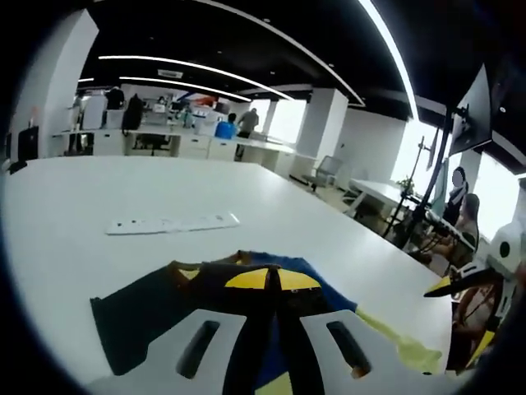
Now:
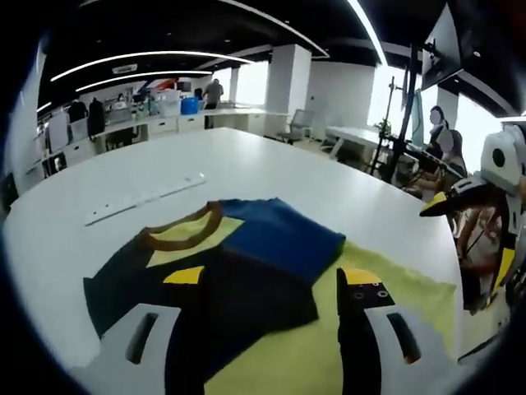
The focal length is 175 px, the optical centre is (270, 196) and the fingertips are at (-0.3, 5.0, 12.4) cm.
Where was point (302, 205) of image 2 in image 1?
[323, 268]
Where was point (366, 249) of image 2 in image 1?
[373, 318]
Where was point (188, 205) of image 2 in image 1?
[218, 247]
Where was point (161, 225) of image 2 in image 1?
[191, 262]
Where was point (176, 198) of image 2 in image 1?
[205, 236]
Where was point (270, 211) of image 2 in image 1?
[295, 270]
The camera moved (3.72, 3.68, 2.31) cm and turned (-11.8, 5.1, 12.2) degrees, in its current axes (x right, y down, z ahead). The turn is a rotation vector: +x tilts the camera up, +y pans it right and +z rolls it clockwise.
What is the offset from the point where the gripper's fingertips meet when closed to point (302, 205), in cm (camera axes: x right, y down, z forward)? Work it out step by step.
Match in image 1: (323, 268)
Lens distortion: too large to triangulate
Estimated depth: about 32.2 cm
Right of the camera = (x - centre x) * depth / focal length = (302 - 270) * 32.2 / 175 = 5.9 cm
Down from the camera = (y - centre y) * depth / focal length = (205 - 196) * 32.2 / 175 = 1.7 cm
Offset = (right, down, depth) - fingertips = (5.9, 1.7, 32.2) - (-0.3, 5.0, 12.4) = (6.2, -3.3, 19.8) cm
Would closing now pinch that exact spot? no
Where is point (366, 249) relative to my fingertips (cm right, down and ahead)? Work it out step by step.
Match in image 1: (373, 318)
Lens distortion: too large to triangulate
Estimated depth: about 22.0 cm
Right of the camera: about 14.2 cm
Down from the camera: about 7.8 cm
Offset = (right, down, depth) - fingertips = (14.2, 7.8, 22.0) - (-0.3, 5.0, 12.4) = (14.5, 2.8, 9.6) cm
Would closing now pinch that exact spot? no
